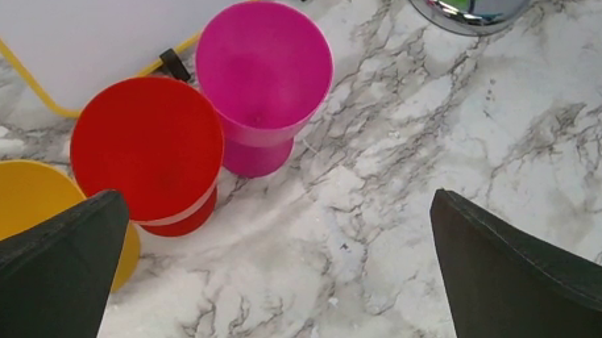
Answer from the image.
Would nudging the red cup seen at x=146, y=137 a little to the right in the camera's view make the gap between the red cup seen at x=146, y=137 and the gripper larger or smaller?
Smaller.
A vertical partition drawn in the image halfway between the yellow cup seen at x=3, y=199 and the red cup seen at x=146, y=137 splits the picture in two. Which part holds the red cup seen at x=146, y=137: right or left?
Right.
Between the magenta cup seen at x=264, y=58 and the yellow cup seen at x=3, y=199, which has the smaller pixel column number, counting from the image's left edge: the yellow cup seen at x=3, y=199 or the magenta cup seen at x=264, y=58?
The yellow cup.
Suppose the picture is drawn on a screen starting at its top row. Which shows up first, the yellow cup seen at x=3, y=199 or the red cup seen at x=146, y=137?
The red cup.
